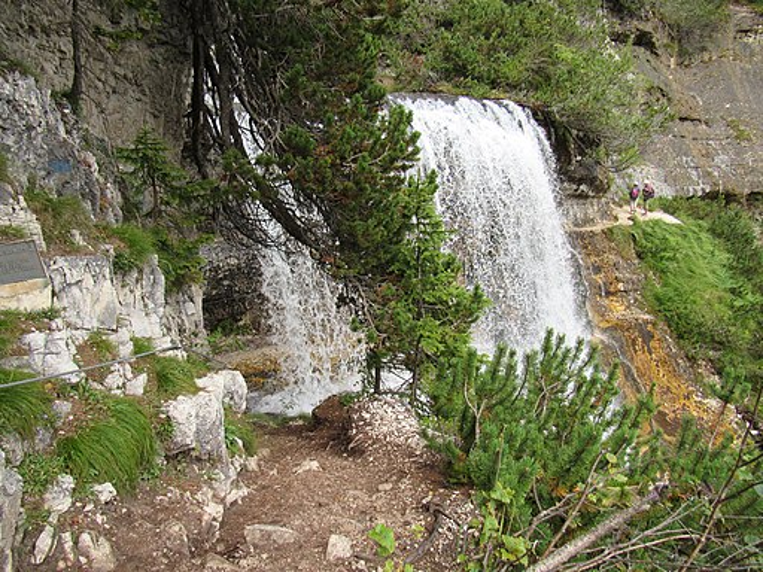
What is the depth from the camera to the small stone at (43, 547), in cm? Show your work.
Opposite edges: (52, 526), (35, 564)
True span parallel to the image plane ≈ 20.8 cm
Span in the image = √((52 - 35)² + (564 - 526)²) = 42 px
Focal length ≈ 530 px
Distance = focal length × true span / span in the image = 530 × 20.8 / 42 = 262.5 cm
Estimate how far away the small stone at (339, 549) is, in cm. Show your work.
Opposite edges: (326, 550), (353, 550)
True span parallel to the image plane ≈ 16.6 cm
Span in the image = 353 - 326 = 27 px
Distance = focal length × true span / span in the image = 530 × 16.6 / 27 = 325.9 cm
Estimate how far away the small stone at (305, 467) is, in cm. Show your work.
Opposite edges: (293, 470), (320, 466)
True span parallel to the image plane ≈ 24.7 cm
Span in the image = √((320 - 293)² + (470 - 466)²) = 27 px
Distance = focal length × true span / span in the image = 530 × 24.7 / 27 = 484.9 cm
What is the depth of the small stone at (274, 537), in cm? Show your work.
Opposite edges: (243, 535), (298, 535)
True span parallel to the image plane ≈ 34.9 cm
Span in the image = 298 - 243 = 55 px
Distance = focal length × true span / span in the image = 530 × 34.9 / 55 = 336.3 cm
